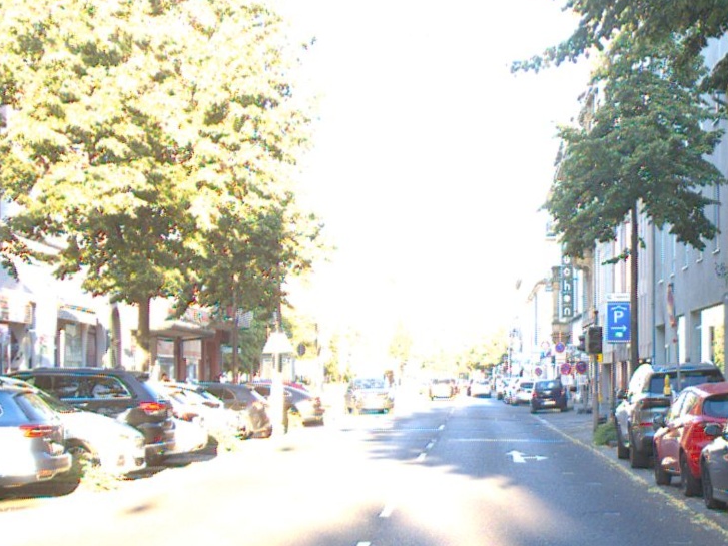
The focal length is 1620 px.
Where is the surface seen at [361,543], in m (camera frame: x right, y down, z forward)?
(-0.02, 2.46, 15.42)

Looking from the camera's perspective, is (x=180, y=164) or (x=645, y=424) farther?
(x=180, y=164)

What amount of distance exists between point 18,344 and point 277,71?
45.1 ft

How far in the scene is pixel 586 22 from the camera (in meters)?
13.3

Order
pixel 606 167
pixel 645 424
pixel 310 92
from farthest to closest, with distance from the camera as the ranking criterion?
pixel 606 167, pixel 310 92, pixel 645 424

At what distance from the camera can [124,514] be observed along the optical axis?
19855 mm

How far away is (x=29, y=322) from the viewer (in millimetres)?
44534

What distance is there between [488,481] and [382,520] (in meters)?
6.98

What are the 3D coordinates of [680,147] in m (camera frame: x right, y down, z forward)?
(7.59, -2.87, 38.55)

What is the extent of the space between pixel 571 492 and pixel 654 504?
2229 millimetres

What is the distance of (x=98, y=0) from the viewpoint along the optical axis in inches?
907

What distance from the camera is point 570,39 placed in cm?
1329

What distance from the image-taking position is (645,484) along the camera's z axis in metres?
24.2

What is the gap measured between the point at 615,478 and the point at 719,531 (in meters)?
8.98

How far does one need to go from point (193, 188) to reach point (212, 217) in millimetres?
3258

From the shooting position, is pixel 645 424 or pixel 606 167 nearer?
pixel 645 424

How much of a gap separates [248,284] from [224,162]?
17.7 m

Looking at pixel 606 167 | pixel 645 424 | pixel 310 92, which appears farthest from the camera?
pixel 606 167

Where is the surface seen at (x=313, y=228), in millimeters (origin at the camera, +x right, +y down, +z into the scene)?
(-1793, -1542, 60233)

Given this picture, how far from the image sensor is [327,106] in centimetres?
3313

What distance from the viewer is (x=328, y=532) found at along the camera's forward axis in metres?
16.6

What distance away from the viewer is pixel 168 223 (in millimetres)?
38532
